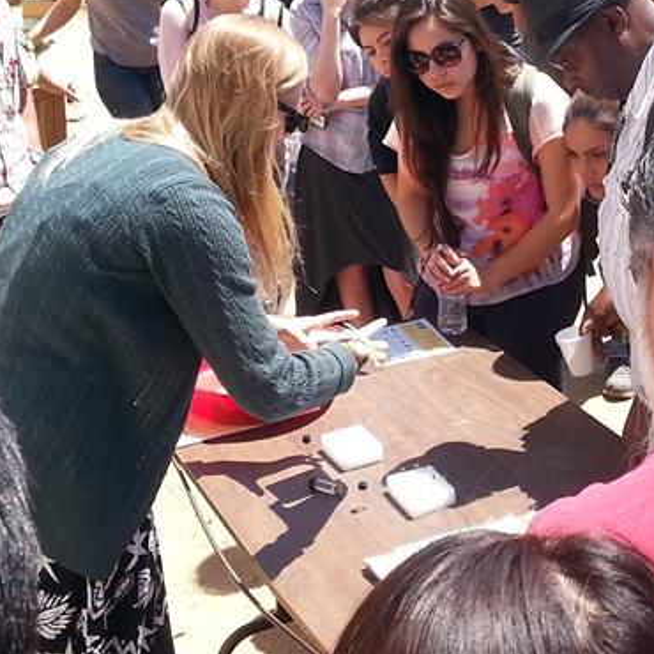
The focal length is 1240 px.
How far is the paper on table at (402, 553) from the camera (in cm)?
222.9
